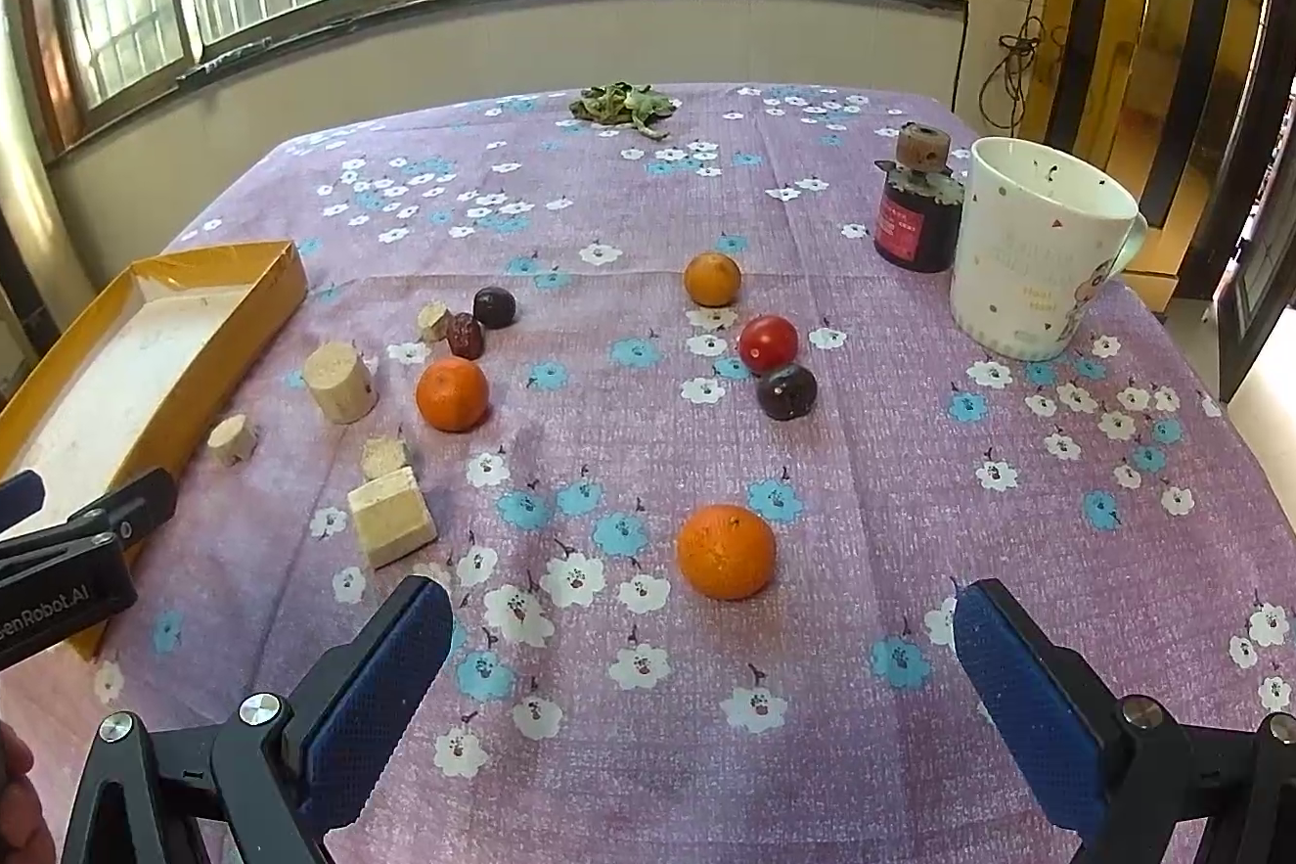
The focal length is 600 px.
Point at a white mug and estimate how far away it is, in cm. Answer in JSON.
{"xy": [1048, 229], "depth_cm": 24.6}
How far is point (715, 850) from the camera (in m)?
0.149
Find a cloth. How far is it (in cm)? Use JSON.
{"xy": [651, 803], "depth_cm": 16.1}
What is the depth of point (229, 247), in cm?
35.2
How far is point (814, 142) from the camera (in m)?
0.533
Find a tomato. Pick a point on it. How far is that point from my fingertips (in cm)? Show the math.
Where the fingertips would meet: pixel (702, 574), depth ~ 12.9 cm
Tomato: pixel (771, 343), depth ~ 28.4 cm
Forward = object depth - fingertip depth = 28.4 - 12.9 = 15.5 cm
Right of the fingertips ~ 3.4 cm
Down from the fingertips ~ -6.7 cm
Total distance = sqrt(forward**2 + right**2 + down**2) = sqrt(15.5**2 + 3.4**2 + (-6.7)**2) = 17.2 cm
